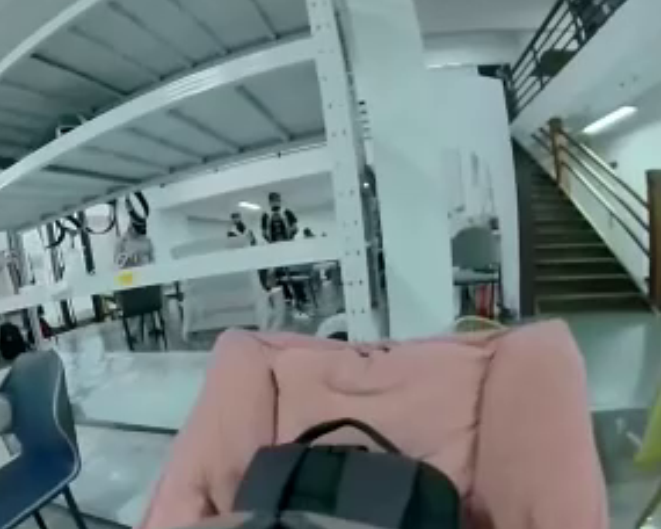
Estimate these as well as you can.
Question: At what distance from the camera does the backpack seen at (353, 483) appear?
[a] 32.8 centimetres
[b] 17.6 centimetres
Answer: [a] 32.8 centimetres

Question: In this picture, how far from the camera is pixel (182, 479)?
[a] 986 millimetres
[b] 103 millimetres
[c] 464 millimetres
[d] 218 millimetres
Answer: [c] 464 millimetres

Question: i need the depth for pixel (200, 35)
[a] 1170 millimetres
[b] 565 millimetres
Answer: [a] 1170 millimetres

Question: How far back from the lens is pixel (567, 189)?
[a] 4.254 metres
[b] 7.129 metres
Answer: [a] 4.254 metres

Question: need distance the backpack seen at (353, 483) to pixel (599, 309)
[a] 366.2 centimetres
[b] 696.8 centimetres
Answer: [a] 366.2 centimetres

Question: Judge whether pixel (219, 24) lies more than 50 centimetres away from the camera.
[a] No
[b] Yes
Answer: [b] Yes

